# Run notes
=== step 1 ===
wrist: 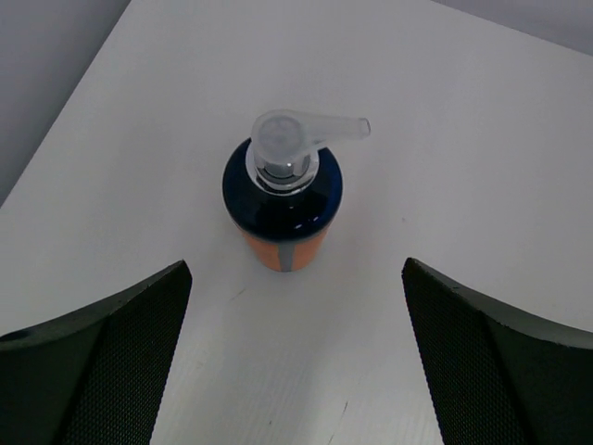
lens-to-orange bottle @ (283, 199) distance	14.3 centimeters
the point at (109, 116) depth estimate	31.9 centimeters
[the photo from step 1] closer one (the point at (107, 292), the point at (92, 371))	The point at (92, 371)
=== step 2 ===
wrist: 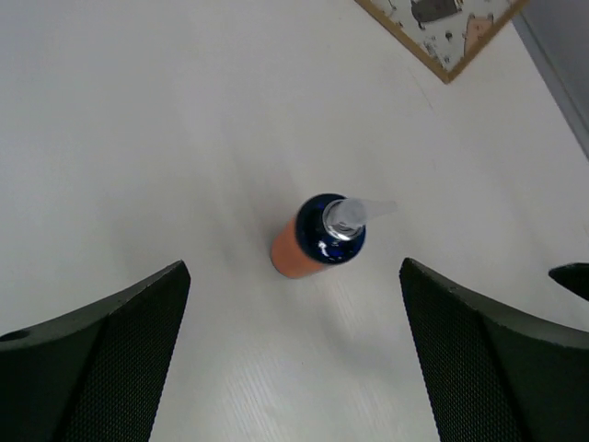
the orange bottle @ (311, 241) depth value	26.7 centimeters
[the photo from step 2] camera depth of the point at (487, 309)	8.9 centimeters
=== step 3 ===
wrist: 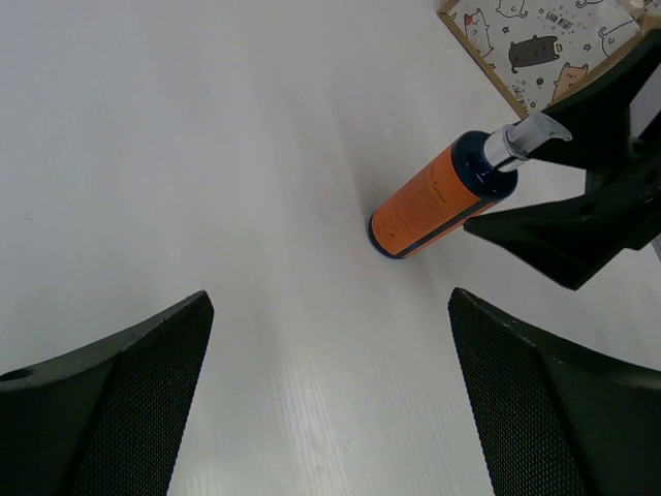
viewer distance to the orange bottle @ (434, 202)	31.0 centimeters
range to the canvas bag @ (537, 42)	52.4 centimeters
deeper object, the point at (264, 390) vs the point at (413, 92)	The point at (413, 92)
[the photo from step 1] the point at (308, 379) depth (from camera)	27.3 centimeters
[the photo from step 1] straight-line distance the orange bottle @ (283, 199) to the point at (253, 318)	16.5 centimeters
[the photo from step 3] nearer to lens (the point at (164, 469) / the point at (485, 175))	The point at (164, 469)
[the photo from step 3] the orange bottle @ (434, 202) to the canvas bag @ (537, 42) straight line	37.1 centimeters
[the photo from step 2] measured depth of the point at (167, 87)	41.0 centimeters
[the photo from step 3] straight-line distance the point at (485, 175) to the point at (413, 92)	25.8 centimeters
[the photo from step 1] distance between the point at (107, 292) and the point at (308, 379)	17.2 centimeters
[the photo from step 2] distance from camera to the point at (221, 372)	35.5 centimeters
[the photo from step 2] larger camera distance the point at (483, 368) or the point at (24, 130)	The point at (24, 130)
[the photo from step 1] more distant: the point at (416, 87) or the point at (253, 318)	The point at (416, 87)
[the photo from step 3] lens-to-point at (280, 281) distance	33.4 centimeters
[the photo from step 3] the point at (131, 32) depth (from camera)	36.1 centimeters
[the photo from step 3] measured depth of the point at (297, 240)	35.5 centimeters
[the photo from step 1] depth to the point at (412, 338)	28.2 centimeters
